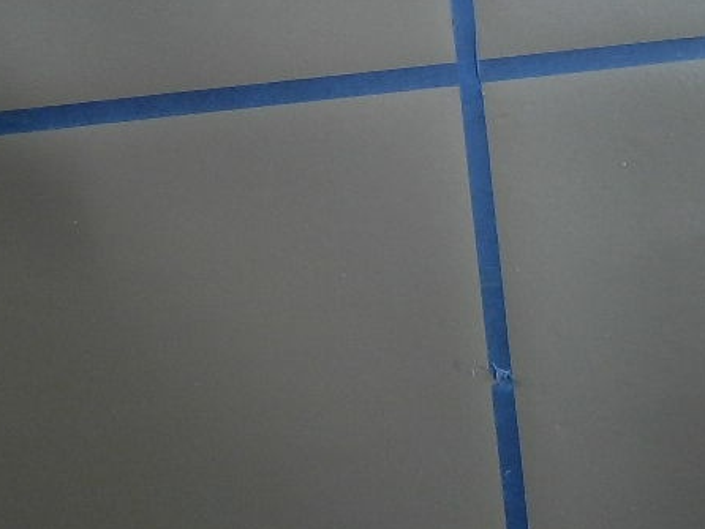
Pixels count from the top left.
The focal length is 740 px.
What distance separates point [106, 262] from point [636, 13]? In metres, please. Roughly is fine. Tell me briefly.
Approximately 0.25 metres.

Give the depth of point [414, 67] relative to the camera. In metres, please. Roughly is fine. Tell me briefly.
Estimated at 0.31 metres.

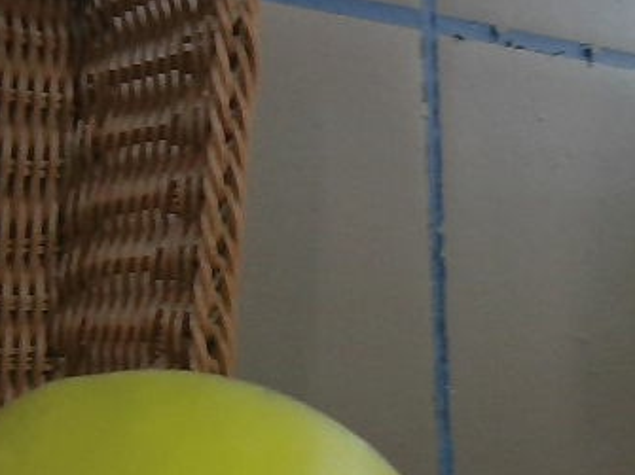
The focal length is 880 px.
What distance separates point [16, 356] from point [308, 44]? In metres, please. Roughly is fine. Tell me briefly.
Approximately 0.18 metres.

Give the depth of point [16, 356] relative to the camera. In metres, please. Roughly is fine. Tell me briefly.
Estimated at 0.30 metres.

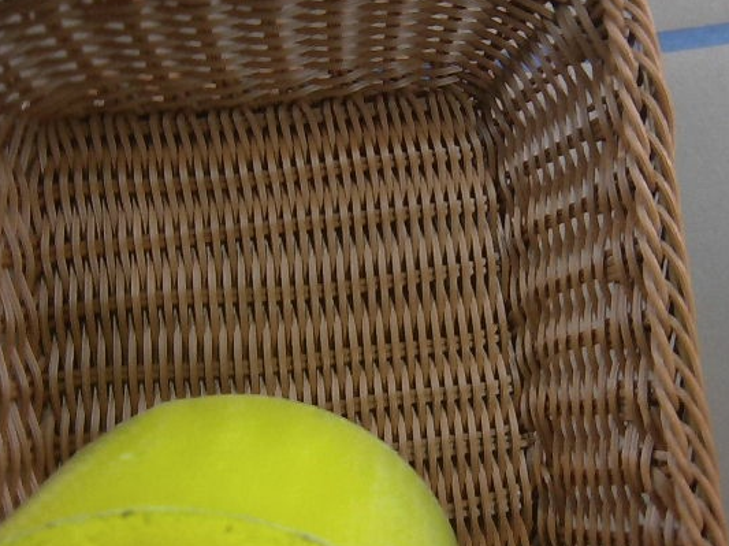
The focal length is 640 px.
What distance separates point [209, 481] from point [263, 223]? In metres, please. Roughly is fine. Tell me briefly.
Approximately 0.15 metres.

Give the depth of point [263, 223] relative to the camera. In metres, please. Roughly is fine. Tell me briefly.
Estimated at 0.24 metres.

